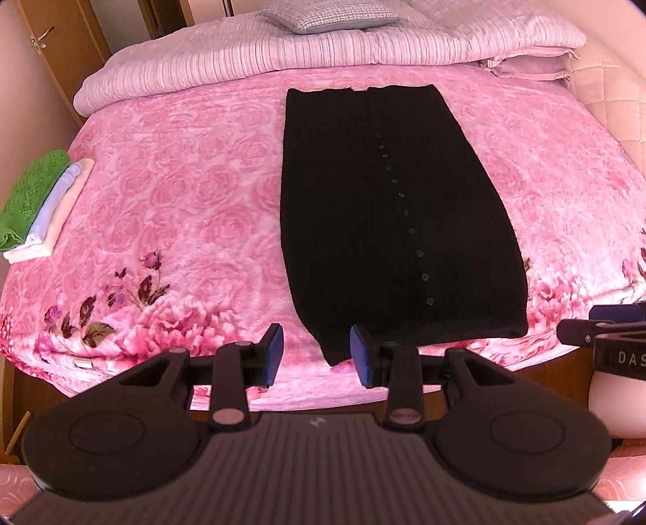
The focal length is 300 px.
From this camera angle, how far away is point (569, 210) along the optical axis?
0.487 metres

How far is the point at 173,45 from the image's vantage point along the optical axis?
0.848 metres

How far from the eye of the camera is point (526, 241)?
0.460 m

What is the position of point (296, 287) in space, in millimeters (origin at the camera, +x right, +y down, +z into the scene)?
(-28, 45, 443)

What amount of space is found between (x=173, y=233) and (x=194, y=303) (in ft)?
0.536

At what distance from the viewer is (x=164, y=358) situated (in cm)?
8.5

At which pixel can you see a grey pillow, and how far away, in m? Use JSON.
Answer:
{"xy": [331, 15], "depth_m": 0.733}

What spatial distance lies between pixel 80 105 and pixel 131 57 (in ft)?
0.941

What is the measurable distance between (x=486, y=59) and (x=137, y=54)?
4.407 ft

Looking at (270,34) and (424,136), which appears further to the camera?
(270,34)

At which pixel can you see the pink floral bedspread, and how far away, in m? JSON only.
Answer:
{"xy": [181, 194], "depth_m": 0.584}

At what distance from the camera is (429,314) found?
1.293 ft

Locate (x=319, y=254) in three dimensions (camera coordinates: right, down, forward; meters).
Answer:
(0.005, -0.005, 0.467)

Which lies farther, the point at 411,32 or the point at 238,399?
the point at 411,32

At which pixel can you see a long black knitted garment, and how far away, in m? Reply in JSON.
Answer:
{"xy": [387, 218], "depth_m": 0.488}

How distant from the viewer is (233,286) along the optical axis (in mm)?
459

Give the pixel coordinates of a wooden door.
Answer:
(53, 40)

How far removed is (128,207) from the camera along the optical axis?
579mm

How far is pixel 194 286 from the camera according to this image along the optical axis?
46.3 centimetres

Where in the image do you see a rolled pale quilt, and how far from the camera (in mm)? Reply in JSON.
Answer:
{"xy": [323, 56], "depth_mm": 771}

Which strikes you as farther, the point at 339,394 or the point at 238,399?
the point at 339,394

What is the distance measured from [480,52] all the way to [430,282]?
868 mm
